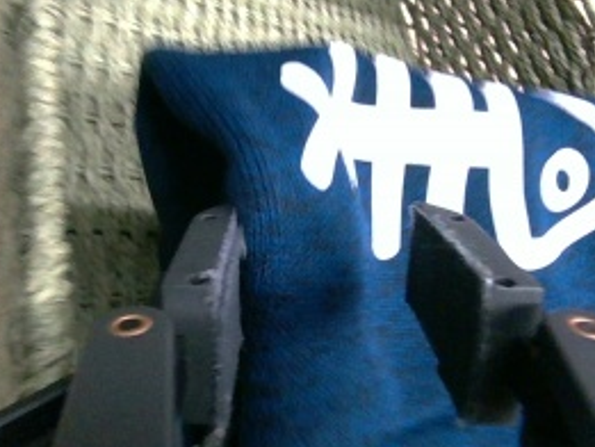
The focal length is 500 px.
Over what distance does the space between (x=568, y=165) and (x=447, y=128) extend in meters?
0.052

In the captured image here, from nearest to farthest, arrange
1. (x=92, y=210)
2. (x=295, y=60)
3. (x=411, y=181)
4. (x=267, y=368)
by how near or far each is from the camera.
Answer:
(x=267, y=368), (x=295, y=60), (x=411, y=181), (x=92, y=210)

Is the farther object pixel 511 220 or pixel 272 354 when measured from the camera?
pixel 511 220

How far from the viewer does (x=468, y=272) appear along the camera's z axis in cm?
7.9

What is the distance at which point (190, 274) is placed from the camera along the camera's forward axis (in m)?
0.078

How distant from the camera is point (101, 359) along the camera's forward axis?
0.202 ft

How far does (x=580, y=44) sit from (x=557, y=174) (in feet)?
0.403

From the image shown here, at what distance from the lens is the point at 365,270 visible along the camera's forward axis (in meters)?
0.120

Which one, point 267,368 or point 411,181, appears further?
point 411,181

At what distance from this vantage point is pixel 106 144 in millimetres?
206

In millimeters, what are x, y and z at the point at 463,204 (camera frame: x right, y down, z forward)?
(53, -6, 159)

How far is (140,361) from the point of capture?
6.1 cm

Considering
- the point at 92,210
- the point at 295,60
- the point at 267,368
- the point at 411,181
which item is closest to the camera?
the point at 267,368

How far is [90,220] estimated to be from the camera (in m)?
0.193

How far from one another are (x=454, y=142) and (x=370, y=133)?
0.034 metres

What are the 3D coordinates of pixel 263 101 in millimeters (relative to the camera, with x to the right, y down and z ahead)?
(-8, -28, 113)

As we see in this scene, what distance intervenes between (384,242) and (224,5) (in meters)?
0.191

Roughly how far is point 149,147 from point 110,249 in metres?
0.078

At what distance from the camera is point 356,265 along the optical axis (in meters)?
0.115

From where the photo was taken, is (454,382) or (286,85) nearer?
(454,382)

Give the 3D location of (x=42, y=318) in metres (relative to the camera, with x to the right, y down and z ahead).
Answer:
(-0.054, 0.020, 0.104)

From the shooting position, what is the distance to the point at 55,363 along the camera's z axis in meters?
0.104
